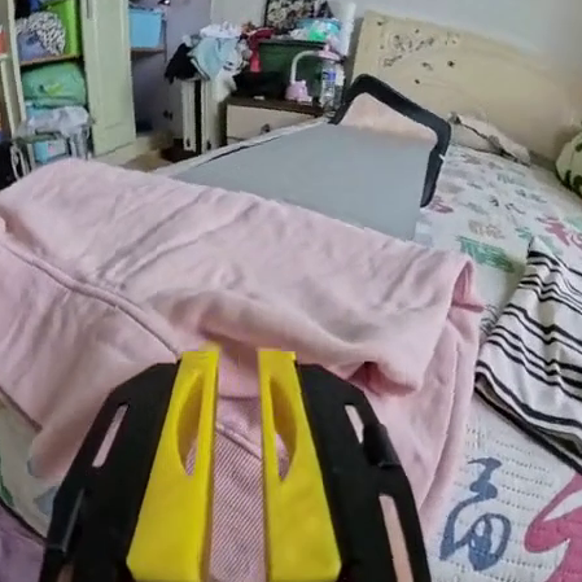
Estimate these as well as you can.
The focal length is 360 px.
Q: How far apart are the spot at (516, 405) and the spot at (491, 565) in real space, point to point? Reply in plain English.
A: The 3D distance between the spot at (516, 405) and the spot at (491, 565) comes to 15.2 centimeters.
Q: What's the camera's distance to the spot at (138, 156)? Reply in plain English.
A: The camera is separated from the spot at (138, 156) by 266.8 centimeters.
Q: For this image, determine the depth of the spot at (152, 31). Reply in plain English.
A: In this image, the depth of the spot at (152, 31) is roughly 244.0 centimeters.
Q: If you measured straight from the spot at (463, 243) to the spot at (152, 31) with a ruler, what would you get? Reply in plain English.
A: Between the spot at (463, 243) and the spot at (152, 31), the distance is 304.8 centimeters.
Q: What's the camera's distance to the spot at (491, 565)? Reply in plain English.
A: Measured from the camera, the spot at (491, 565) is 18.4 centimeters away.
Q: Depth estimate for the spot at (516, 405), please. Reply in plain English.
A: The distance from the camera to the spot at (516, 405) is 29.5 centimeters.
